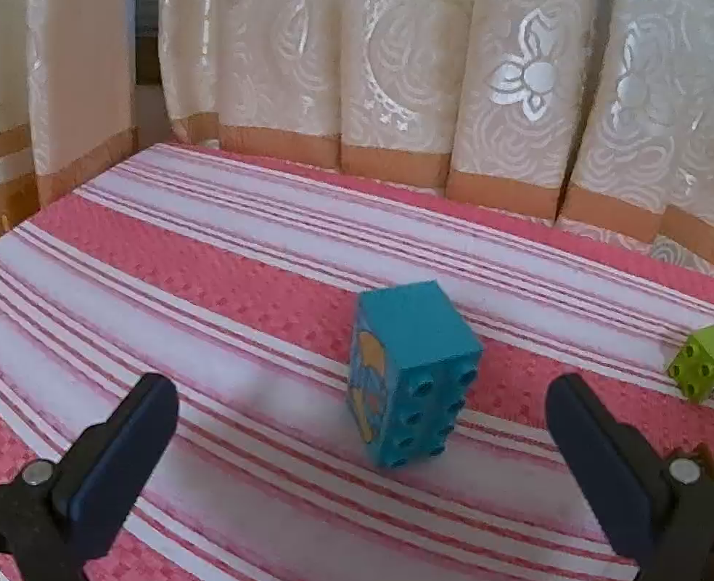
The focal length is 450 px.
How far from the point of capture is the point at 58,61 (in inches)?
10.12

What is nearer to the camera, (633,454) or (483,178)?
(633,454)

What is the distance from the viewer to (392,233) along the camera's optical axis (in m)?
0.31

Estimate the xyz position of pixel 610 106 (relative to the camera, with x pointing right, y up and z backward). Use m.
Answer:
(0.180, 0.126, -0.256)

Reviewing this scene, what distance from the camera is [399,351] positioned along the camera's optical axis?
137 mm

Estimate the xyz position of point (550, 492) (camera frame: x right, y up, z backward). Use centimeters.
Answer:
(8.0, -8.7, -16.1)

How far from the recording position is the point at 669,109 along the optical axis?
238 mm

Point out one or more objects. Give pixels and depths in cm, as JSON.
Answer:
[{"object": "green cube", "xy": [705, 372], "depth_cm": 18.8}, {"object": "blue studded brick", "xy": [413, 372], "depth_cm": 13.4}]

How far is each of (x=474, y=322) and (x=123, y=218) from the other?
10.03 inches

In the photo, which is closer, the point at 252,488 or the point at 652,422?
the point at 252,488

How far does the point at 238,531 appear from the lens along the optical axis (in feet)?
0.46

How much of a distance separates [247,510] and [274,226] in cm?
19.9

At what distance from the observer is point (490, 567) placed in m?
0.14

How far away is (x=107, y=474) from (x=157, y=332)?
154 mm

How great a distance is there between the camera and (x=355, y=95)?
1.084ft

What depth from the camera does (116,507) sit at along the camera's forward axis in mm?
72

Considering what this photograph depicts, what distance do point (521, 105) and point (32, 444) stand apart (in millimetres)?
360

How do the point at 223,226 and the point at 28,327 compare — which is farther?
the point at 223,226
